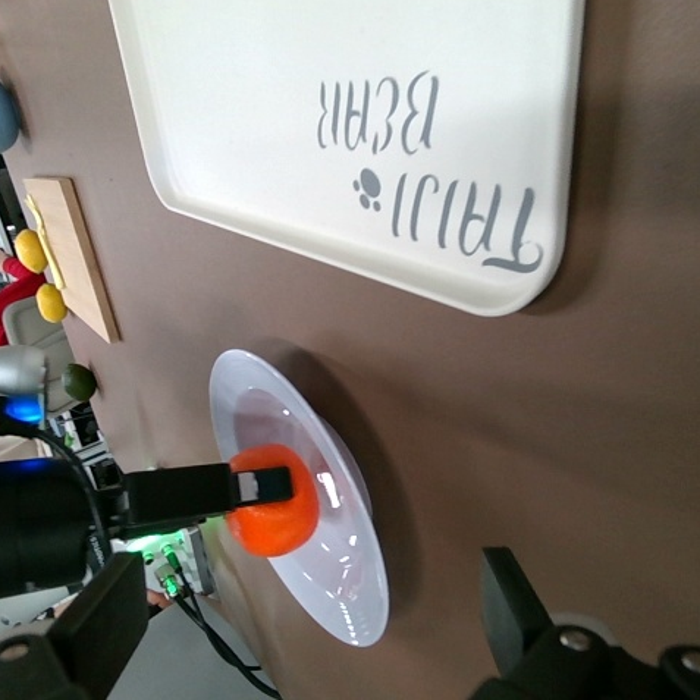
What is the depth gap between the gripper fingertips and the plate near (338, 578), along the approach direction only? 8.9 in
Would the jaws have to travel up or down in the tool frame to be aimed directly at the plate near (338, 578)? down
